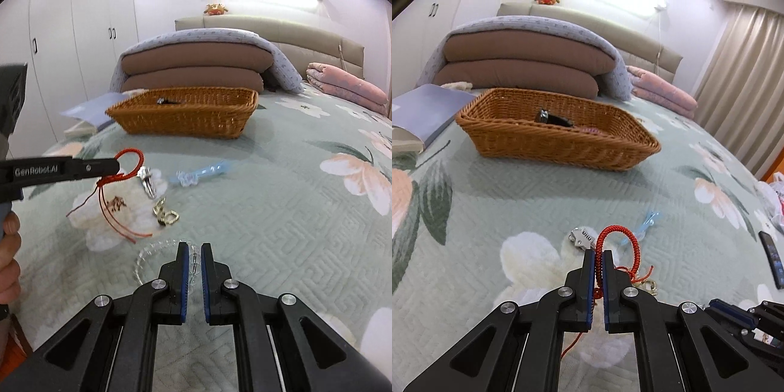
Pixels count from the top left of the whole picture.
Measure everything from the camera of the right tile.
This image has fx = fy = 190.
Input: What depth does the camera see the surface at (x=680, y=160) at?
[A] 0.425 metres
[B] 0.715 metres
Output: [A]
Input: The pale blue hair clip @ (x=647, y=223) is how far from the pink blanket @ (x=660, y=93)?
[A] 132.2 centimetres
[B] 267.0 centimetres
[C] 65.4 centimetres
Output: [A]
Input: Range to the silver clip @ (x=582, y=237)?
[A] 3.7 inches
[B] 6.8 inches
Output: [B]
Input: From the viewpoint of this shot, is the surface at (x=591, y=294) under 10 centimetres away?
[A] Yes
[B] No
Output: [A]
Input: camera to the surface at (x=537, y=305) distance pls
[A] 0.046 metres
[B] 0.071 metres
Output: [B]
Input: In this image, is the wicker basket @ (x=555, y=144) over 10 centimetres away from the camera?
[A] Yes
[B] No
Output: [A]
